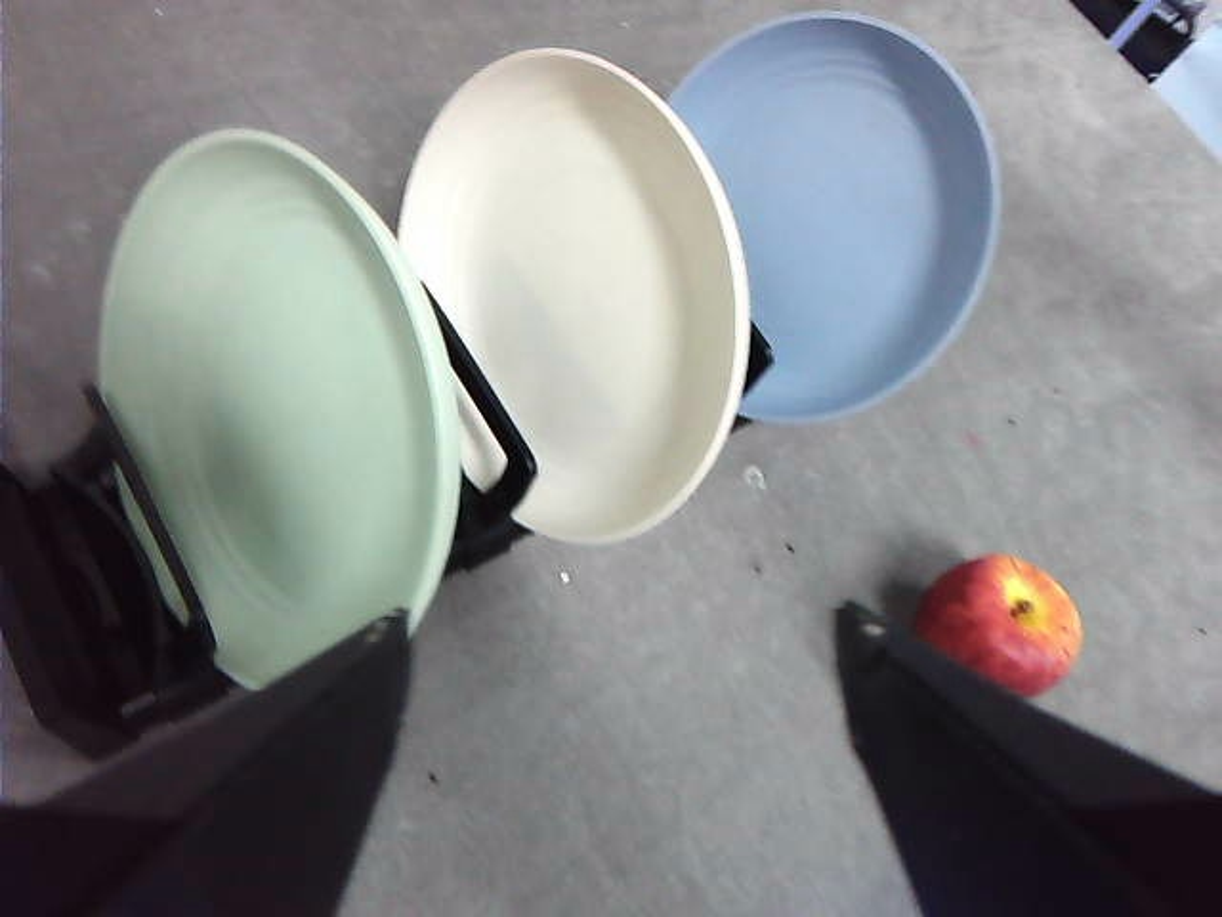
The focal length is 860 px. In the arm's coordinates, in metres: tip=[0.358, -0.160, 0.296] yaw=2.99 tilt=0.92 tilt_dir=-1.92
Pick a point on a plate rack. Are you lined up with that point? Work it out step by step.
Plate rack: at (88, 612)
Going straight down, the gripper lands at: (456, 873)
Offset right in the image: about -0.154 m
Offset up in the image: about 0.087 m
Image right, in the arm's axes = (cos(yaw), sin(yaw)) = (cos(2.99), sin(2.99)) = (-0.989, 0.151)
Image up, in the arm's axes = (-sin(yaw), cos(yaw)) = (-0.151, -0.989)
Move = offset right * image right + offset up * image up = -0.154 * (-0.989, 0.151) + 0.087 * (-0.151, -0.989) = (0.139, -0.109) m
Goal = tip + move = (0.358, -0.160) + (0.139, -0.109) = (0.497, -0.269) m
Distance to move = sqrt(0.139^2 + (-0.109)^2) = 0.177 m
Lined up (within 0.02 m)? 0.177 >= 0.02, so no
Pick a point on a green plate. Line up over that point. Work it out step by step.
Green plate: at (268, 404)
Going straight down, the gripper lands at: (456, 873)
Offset right in the image: about -0.096 m
Offset up in the image: about 0.157 m
Image right, in the arm's axes = (cos(yaw), sin(yaw)) = (cos(2.99), sin(2.99)) = (-0.989, 0.151)
Image up, in the arm's axes = (-sin(yaw), cos(yaw)) = (-0.151, -0.989)
Move = offset right * image right + offset up * image up = -0.096 * (-0.989, 0.151) + 0.157 * (-0.151, -0.989) = (0.071, -0.170) m
Goal = tip + move = (0.358, -0.160) + (0.071, -0.170) = (0.429, -0.330) m
Distance to move = sqrt(0.071^2 + (-0.170)^2) = 0.184 m
Lined up before the move (within 0.02 m)? 0.184 >= 0.02, so no
